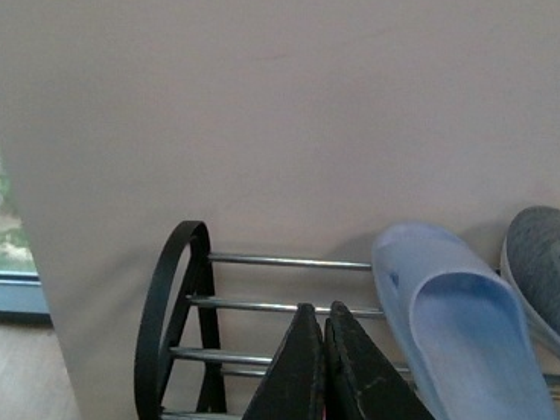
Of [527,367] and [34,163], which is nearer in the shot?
[527,367]

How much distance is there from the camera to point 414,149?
53.3cm

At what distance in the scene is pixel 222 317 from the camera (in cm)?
66.3

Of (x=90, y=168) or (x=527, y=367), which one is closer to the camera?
(x=527, y=367)

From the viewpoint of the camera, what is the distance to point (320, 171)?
1.815 feet

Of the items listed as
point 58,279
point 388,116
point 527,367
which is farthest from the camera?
point 58,279

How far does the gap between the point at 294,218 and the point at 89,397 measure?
1.285 feet

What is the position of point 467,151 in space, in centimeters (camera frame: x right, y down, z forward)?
(16.4, -5.1, 52.9)

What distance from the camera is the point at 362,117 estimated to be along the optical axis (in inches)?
20.54

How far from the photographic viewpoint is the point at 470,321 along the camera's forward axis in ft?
1.542

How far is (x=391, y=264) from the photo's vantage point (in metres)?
0.496

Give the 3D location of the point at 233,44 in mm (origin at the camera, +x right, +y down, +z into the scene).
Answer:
(-39, -137, 499)

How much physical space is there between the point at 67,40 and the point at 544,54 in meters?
0.394

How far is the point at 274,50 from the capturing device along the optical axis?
0.498 metres

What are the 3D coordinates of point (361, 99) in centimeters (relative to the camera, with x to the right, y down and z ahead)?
(6.9, -9.4, 51.3)

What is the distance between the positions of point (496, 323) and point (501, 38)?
222 mm

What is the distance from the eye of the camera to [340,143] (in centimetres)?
53.7

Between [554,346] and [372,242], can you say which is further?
[372,242]

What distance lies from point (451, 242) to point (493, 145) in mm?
95

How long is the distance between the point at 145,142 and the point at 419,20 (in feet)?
0.861

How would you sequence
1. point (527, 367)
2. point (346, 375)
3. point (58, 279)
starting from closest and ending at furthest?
point (346, 375) → point (527, 367) → point (58, 279)

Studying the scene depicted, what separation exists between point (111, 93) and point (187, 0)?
0.112 metres

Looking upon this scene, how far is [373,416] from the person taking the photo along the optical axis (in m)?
0.072
